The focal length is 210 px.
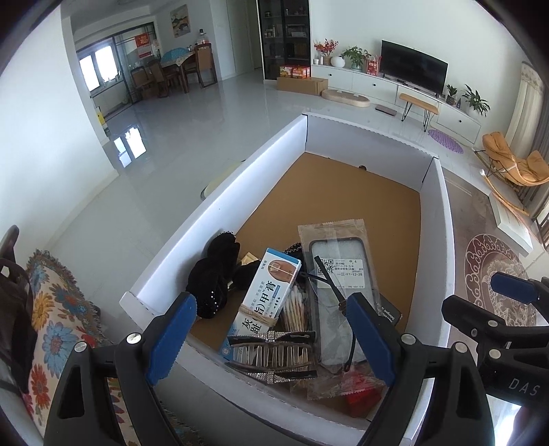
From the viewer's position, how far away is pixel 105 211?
4.537 feet

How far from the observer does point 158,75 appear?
9.435ft

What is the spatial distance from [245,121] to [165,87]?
277.9cm

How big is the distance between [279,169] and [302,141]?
0.108 m

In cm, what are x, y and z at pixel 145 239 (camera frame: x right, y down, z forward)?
(-77.4, 0.6, 116.6)

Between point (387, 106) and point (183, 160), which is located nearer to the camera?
point (183, 160)

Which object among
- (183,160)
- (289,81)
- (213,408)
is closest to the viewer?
(213,408)

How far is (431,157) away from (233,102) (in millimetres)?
2741

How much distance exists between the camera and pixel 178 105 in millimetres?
2681

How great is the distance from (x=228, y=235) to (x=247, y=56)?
4924mm

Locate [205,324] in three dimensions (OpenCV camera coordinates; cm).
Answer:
(-8.8, 11.9, 26.7)

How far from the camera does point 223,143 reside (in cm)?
172.0

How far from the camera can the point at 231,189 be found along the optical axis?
29.4cm

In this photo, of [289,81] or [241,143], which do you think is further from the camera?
[289,81]

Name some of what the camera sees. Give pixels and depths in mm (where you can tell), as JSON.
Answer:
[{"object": "black velvet hair bow", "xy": [213, 270], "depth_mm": 254}, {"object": "clear wrapper", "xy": [343, 274]}, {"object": "flowered cushion", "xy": [58, 323]}, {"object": "blue-and-white medicine carton", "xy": [270, 292], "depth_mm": 238}, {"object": "white box", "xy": [219, 202], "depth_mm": 283}, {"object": "jewelled hair comb", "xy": [274, 353], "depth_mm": 199}]

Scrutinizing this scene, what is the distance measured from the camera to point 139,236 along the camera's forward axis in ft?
3.889

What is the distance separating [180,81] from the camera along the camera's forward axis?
9.748 feet

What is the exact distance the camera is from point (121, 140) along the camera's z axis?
2281 mm
